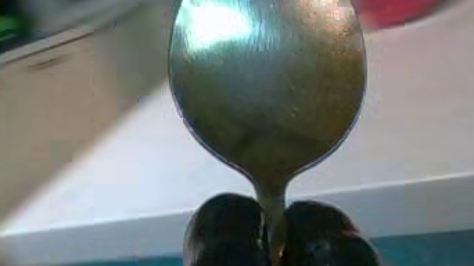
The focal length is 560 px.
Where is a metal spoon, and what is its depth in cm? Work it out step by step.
Position in the image: (268, 58)
Edge pixels: (197, 138), (362, 39)
Size in the image = sqrt((362 - 197)**2 + (138 - 39)**2) = 192 px
Real size ~ 3.9 cm
Distance = focal length * real size / size in the image = 560 * 3.9 / 192 = 11.4 cm
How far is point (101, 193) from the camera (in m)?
0.420
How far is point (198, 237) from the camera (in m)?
0.088
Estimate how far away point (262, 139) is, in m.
0.109
